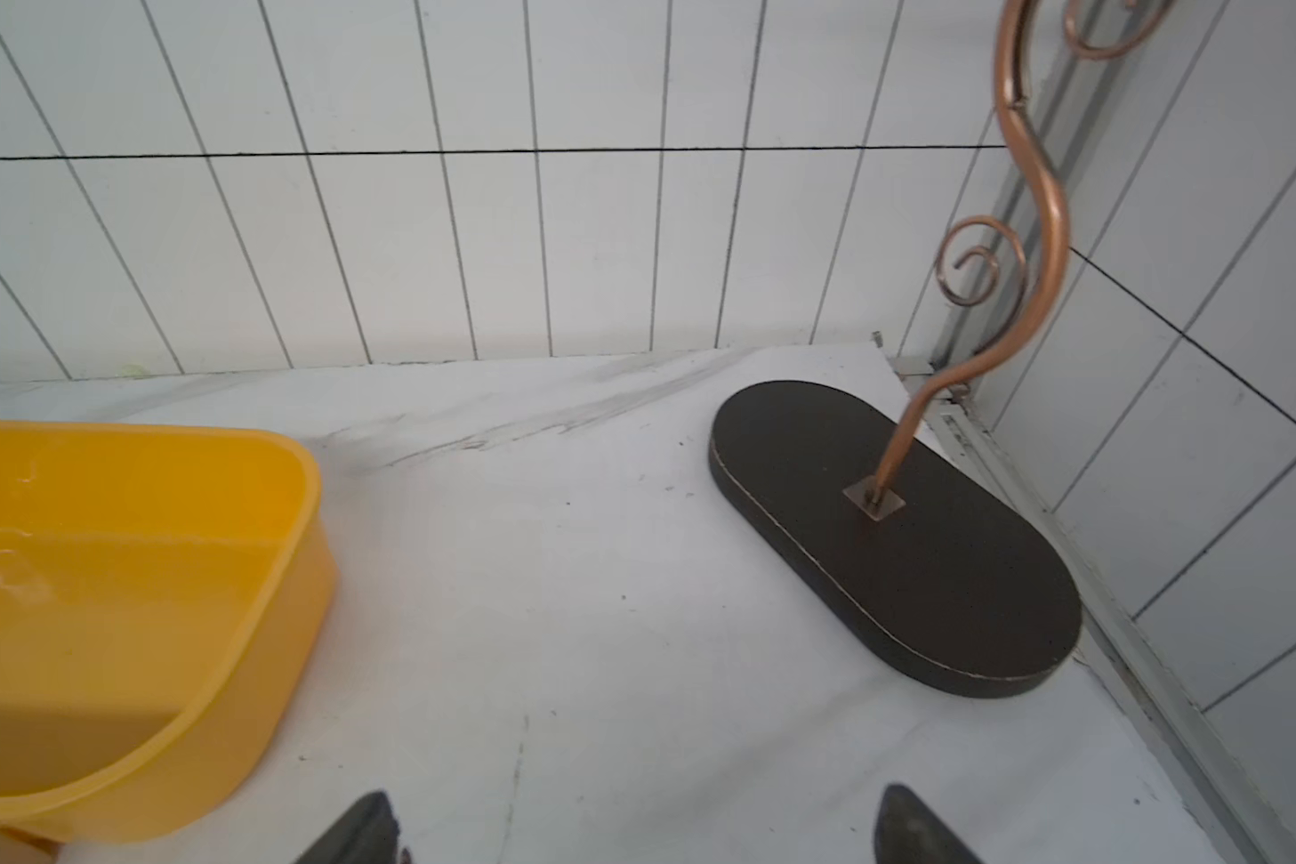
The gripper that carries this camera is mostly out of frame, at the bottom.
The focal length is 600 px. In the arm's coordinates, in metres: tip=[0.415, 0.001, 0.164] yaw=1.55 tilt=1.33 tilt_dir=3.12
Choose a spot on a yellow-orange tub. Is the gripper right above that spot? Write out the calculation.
Yellow-orange tub: at (65, 589)
Spot straight below the gripper: below the picture
Error right in the picture: about -0.278 m
Error up in the picture: about 0.150 m
Picture right, in the arm's axes = (cos(yaw), sin(yaw)) = (cos(1.55), sin(1.55)) = (0.021, 1.000)
Picture up, in the arm's axes = (-sin(yaw), cos(yaw)) = (-1.000, 0.021)
Move = error right * picture right + error up * picture up = -0.278 * (0.021, 1.000) + 0.150 * (-1.000, 0.021) = (-0.156, -0.275) m
Target = tip + move = (0.415, 0.001) + (-0.156, -0.275) = (0.259, -0.274) m
Distance to move = sqrt((-0.156)^2 + (-0.275)^2) = 0.316 m
Lined up (within 0.02 m)? 0.316 >= 0.02, so no
